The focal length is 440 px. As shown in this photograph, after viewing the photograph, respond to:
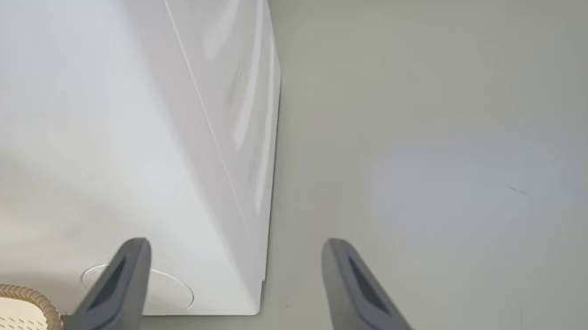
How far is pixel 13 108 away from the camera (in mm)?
222

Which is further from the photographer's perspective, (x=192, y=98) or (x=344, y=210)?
(x=344, y=210)

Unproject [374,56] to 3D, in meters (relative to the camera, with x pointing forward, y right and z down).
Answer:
(0.690, 0.119, -0.163)

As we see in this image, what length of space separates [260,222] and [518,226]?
0.843 feet

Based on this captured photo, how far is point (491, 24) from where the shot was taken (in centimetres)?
69.2

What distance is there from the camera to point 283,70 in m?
0.711

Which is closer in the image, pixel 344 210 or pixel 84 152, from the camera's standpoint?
pixel 84 152

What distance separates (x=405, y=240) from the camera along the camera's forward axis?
0.480 m

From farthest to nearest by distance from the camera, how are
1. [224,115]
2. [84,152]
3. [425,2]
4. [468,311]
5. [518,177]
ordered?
1. [425,2]
2. [518,177]
3. [468,311]
4. [224,115]
5. [84,152]

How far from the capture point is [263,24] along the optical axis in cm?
56.2

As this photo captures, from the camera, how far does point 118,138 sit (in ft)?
0.788

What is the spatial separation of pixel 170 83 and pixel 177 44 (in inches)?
1.11

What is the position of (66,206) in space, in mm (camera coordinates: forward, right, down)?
(291, -162, 29)

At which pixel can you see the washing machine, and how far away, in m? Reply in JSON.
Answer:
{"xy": [55, 85], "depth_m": 0.211}

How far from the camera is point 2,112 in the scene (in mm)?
224

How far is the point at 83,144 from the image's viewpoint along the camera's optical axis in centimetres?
24.3

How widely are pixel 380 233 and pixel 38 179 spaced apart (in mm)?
349

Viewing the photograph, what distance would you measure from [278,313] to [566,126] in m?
0.390
